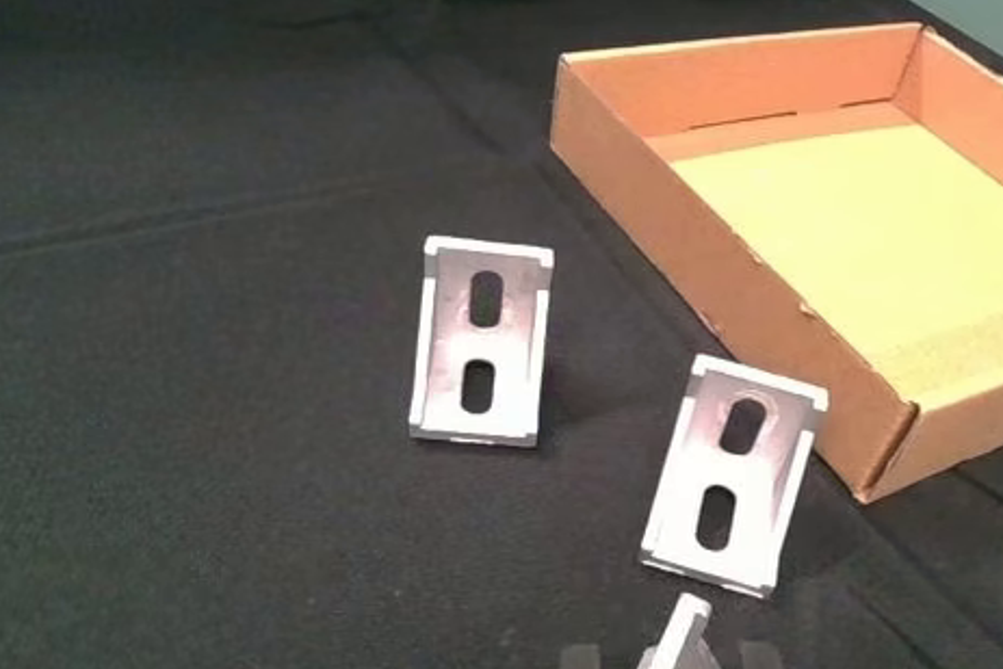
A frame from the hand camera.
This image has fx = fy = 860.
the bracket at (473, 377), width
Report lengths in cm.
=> It measures about 4 centimetres.
